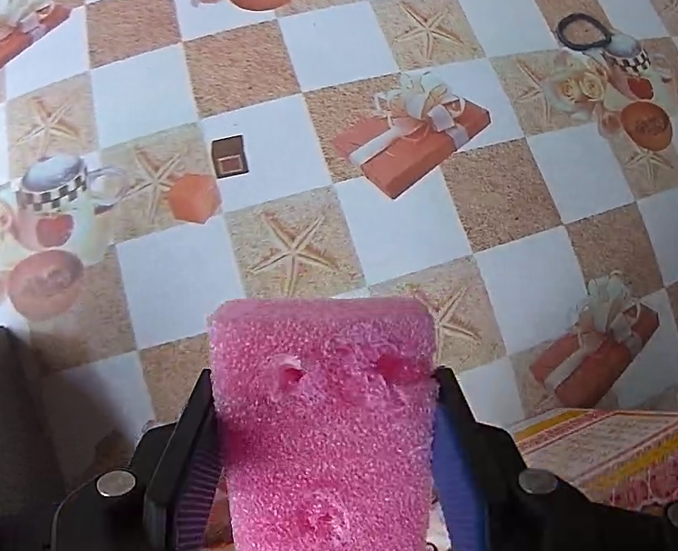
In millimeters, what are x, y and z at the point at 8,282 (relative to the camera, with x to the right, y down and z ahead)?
(-199, 6, 269)

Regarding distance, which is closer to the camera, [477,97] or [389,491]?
[389,491]

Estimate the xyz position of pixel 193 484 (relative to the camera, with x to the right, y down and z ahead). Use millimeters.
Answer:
(-25, 37, 83)

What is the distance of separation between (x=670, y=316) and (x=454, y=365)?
0.163 m

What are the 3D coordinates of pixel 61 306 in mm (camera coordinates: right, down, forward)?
(-159, 19, 269)

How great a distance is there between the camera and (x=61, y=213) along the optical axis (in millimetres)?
280

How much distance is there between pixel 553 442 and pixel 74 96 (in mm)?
340

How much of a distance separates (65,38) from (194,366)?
0.810ft

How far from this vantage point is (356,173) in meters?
0.301

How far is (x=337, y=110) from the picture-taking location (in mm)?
308

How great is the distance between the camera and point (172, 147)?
0.294 m

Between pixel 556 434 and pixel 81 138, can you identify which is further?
pixel 81 138

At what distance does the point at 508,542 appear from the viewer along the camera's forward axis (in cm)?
7.1

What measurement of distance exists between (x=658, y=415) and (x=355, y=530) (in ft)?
0.480

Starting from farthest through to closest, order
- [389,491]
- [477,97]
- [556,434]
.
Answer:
[477,97] > [556,434] > [389,491]

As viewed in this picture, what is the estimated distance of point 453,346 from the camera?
285mm

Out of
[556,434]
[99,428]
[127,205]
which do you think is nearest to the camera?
[556,434]

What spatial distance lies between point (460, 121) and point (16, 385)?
31.1cm

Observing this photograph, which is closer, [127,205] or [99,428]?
[99,428]

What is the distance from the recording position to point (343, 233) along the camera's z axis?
293 millimetres

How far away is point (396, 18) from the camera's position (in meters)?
0.327

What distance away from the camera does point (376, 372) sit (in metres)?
0.104

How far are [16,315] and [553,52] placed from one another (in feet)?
1.319
